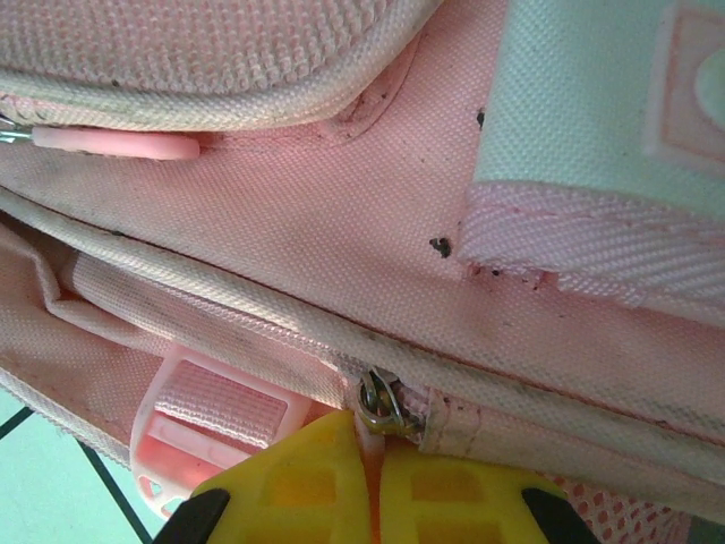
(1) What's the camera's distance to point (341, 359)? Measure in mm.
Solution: It's 77 millimeters away.
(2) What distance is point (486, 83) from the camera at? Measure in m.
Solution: The camera is 0.075 meters from point (486, 83).
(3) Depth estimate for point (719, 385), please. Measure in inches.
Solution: Looks like 2.6 inches.
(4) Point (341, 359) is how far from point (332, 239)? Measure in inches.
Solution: About 0.8 inches.
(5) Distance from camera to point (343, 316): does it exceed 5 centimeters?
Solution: yep
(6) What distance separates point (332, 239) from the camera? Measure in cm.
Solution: 7.7 centimeters or so.
